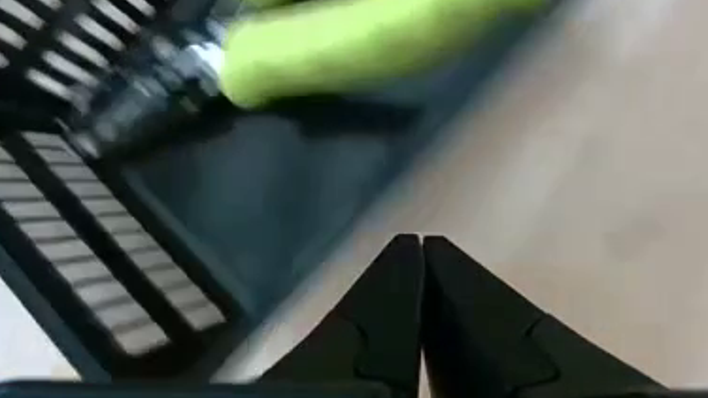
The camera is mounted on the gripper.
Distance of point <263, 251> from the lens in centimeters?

17.4 centimetres

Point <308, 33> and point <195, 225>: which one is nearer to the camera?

point <308, 33>

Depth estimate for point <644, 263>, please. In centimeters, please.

15.6 centimetres

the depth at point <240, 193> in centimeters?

17.7 centimetres

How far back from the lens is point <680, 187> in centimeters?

15.6 centimetres

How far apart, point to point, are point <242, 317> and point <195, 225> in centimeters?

3.0 centimetres

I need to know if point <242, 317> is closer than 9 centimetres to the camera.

no

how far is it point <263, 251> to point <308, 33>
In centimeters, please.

6.4 centimetres

